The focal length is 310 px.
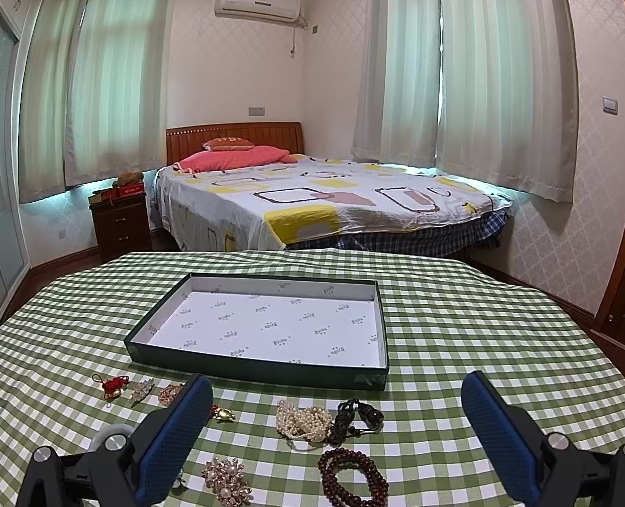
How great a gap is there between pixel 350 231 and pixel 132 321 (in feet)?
2.109

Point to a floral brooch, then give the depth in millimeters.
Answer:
(227, 481), 194 millimeters

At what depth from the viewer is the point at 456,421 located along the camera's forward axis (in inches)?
10.20

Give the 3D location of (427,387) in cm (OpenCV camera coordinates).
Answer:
(13.2, 15.2, 31.1)

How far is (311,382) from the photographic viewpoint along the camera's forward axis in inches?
12.43

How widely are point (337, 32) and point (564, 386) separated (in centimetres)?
306.9

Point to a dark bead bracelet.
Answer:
(352,481)

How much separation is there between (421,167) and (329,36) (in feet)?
5.611

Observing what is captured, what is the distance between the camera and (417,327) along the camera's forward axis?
0.428 metres

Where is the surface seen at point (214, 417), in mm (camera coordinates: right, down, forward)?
(-105, 166, 275)

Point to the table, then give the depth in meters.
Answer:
(495, 349), 0.366 meters

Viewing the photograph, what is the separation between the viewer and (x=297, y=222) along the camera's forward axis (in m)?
0.809

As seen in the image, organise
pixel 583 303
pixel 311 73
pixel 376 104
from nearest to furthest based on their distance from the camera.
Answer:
pixel 583 303
pixel 376 104
pixel 311 73

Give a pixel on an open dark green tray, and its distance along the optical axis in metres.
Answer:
(254, 371), 0.319 metres

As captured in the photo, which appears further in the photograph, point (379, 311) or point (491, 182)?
point (491, 182)

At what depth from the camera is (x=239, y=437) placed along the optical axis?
253 mm

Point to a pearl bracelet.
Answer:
(302,421)

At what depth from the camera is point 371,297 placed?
19.52 inches

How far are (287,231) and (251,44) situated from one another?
8.867ft

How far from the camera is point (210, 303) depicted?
1.613 feet

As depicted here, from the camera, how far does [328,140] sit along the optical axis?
277.2 centimetres

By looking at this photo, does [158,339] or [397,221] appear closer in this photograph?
[158,339]
